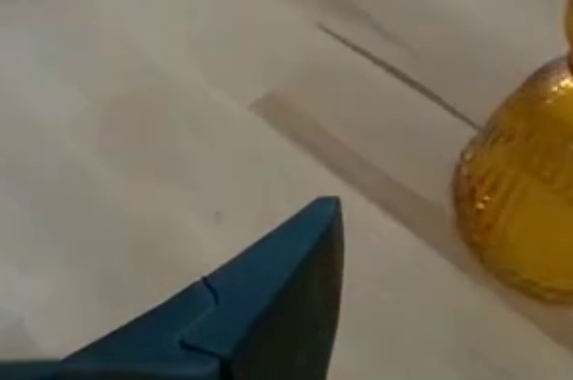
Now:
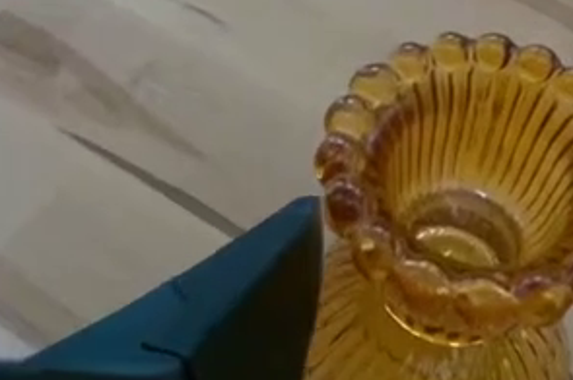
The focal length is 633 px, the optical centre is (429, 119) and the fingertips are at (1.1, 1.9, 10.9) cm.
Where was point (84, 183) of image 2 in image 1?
[327, 55]
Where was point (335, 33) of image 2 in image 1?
out of view
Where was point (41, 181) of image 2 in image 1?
[299, 51]
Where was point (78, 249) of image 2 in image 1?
[324, 94]
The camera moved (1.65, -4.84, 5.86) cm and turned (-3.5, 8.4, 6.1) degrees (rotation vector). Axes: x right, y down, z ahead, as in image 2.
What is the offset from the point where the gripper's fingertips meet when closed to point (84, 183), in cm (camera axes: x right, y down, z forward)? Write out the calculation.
Same point in image 1: (327, 55)
Lens distortion: small
With the camera's turn undone = (327, 55) rotated by (3.5, -8.4, -6.1) degrees = (219, 29)
Parallax in y = 29 - 183 = -154 px
Pixels from centre = 29 - 119 = -90 px
Depth = (focal length * move down - pixels from centre * move ahead) / parallax = (633 * (-4.84) - (-90) * 5.86) / (-154) = (-3063.72 - (-527.4)) / (-154) = -2536.32 / (-154) = 16.5 cm
Right of the camera = (x - centre x) * depth / focal length = (84 - 429) * 16.5 / 633 = -9.0 cm
Down from the camera = (y - centre y) * depth / focal length = (183 - 119) * 16.5 / 633 = 1.7 cm
From the fingertips = (right, down, depth) - fingertips = (-9.0, 1.7, 16.5) - (1.1, 1.9, 10.9) = (-10.1, -0.2, 5.6) cm
Between the fingers? no
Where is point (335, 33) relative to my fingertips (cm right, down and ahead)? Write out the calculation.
Same point in image 1: out of view, so can't triangulate
Estimated depth ≈ 20.5 cm
Right of the camera = (x - centre x) * depth / focal length = (335 - 429) * 20.5 / 633 = -3.0 cm
Down from the camera = (y - centre y) * depth / focal length = (33 - 119) * 20.5 / 633 = -2.8 cm
From the fingertips = (right, down, depth) - fingertips = (-3.0, -2.8, 20.5) - (1.1, 1.9, 10.9) = (-4.1, -4.7, 9.6) cm
Between the fingers? no
